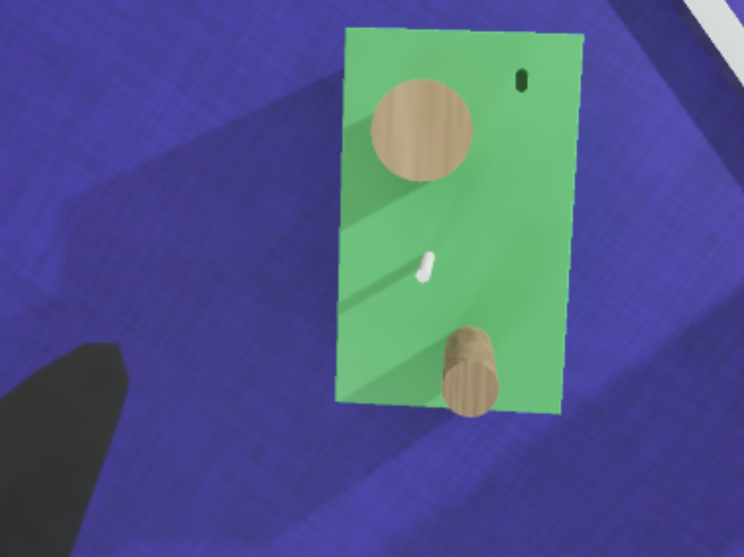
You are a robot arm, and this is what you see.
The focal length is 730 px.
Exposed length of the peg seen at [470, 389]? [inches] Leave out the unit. 1.8
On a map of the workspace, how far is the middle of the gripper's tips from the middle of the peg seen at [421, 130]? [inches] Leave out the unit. 1.6
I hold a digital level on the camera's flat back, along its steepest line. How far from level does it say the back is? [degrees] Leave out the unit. 12
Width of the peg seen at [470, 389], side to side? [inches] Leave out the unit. 0.7
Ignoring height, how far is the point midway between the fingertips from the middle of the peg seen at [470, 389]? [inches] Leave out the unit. 1.6
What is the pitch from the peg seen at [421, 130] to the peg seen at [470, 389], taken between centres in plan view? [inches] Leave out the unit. 3.2
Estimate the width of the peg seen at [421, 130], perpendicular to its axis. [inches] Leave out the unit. 1.2
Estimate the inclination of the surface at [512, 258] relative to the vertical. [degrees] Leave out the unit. 90
